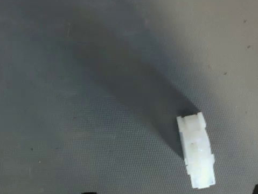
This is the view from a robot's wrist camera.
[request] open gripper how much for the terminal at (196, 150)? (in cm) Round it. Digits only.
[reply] 1
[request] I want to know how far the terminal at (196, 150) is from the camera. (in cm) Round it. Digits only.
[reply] 13
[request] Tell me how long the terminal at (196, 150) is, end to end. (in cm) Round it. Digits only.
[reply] 3
